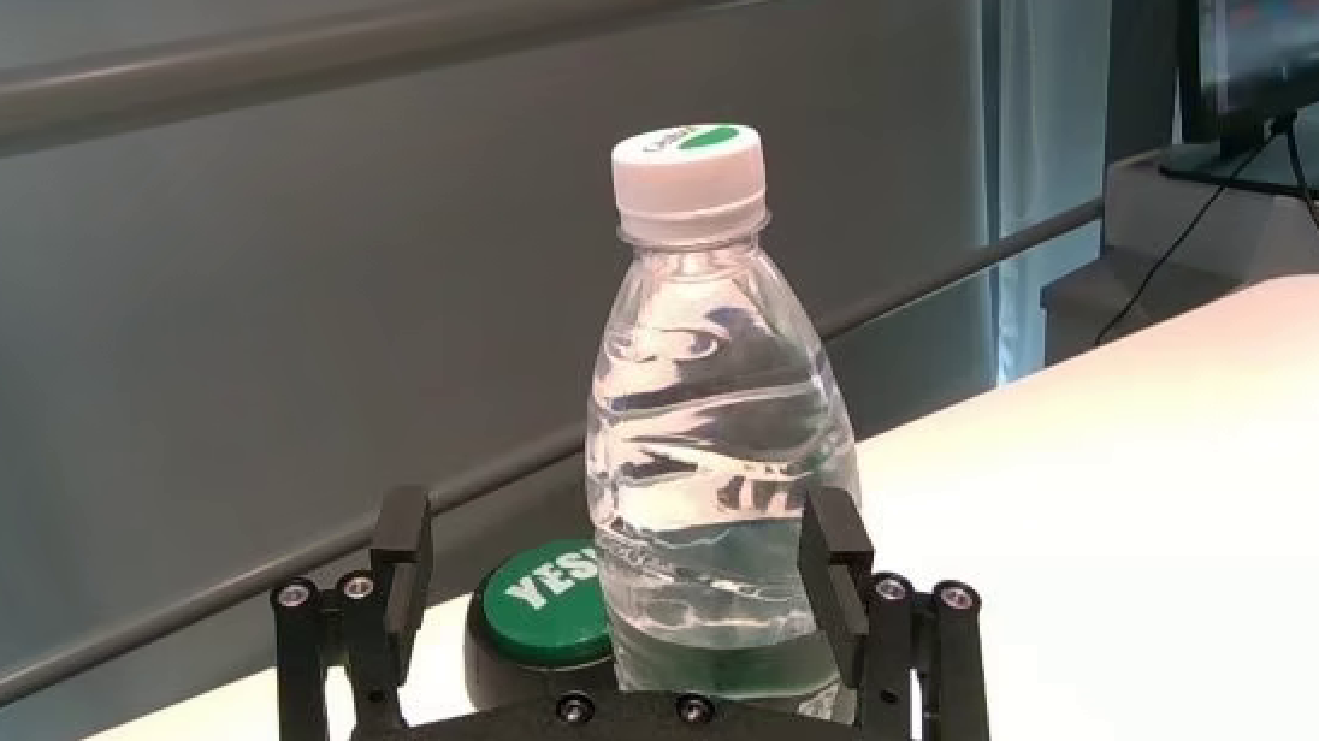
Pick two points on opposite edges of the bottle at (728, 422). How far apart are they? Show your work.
Physical size ≈ 5.7 cm
Opposite edges: (586, 422), (850, 422)
Size in pixels = 850 − 586 = 264 px
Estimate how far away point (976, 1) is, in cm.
120.8
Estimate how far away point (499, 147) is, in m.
0.91
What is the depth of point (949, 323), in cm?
131.7
